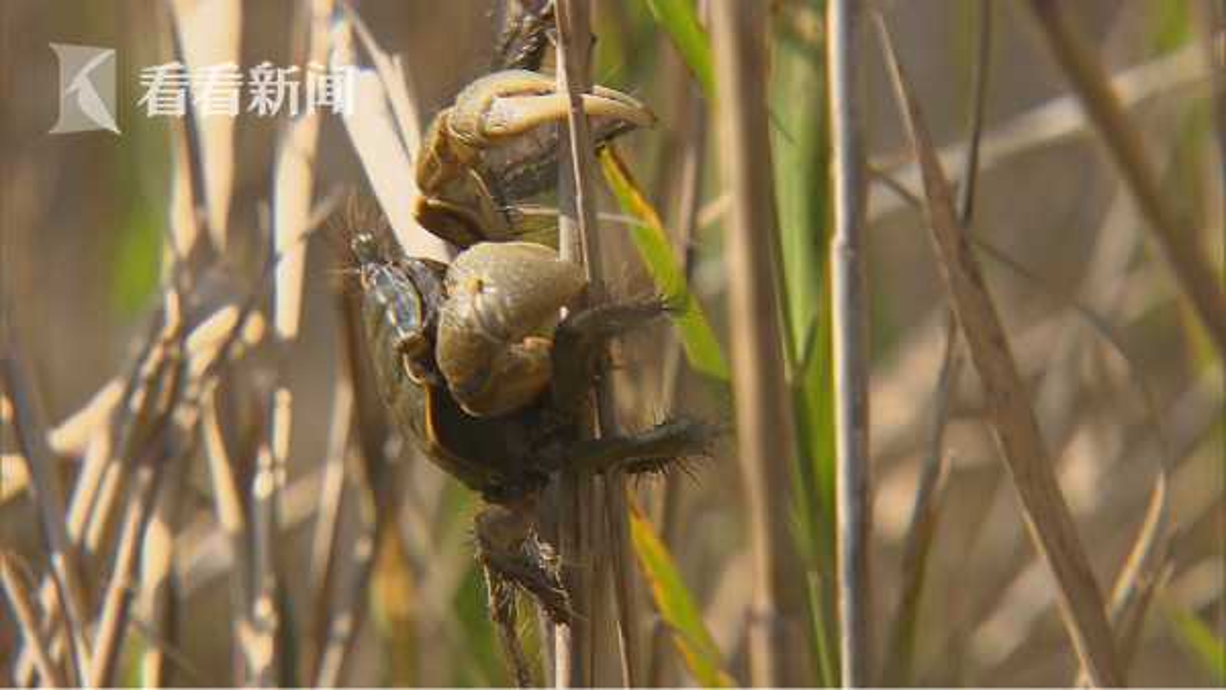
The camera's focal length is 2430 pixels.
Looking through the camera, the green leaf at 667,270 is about 0.26 meters away.
